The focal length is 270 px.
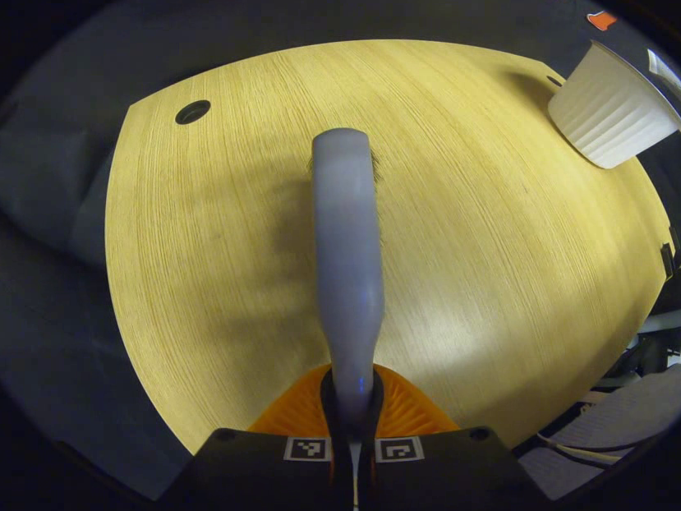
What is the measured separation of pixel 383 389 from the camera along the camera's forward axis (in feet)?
0.347

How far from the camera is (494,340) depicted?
0.170 metres

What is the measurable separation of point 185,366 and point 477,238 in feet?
0.849

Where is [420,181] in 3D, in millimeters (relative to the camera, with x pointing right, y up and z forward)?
(65, 70, 202)

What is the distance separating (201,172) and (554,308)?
349mm

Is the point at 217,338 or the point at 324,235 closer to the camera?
the point at 324,235

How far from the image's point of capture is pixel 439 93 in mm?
232

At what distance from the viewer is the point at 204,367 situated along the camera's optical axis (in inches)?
6.39

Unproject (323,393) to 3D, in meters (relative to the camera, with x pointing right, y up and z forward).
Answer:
(-0.008, -0.069, 0.101)

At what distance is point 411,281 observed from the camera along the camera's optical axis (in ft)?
0.592

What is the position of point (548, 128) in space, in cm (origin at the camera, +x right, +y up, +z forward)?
(28.3, 19.9, 23.4)

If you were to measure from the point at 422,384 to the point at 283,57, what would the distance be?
0.421 meters

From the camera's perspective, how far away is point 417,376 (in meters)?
0.164

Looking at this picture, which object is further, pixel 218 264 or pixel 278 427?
pixel 218 264

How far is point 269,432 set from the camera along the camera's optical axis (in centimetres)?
7.3

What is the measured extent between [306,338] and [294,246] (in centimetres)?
7.3

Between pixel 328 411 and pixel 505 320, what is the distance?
0.529 feet

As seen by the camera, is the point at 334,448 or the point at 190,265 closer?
the point at 334,448

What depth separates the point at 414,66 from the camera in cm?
24.1

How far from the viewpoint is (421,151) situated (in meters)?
0.210

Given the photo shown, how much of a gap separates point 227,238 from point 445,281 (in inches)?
6.54

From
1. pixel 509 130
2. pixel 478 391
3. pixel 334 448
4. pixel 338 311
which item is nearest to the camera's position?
pixel 334 448

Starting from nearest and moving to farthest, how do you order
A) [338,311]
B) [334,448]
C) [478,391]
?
[334,448], [338,311], [478,391]
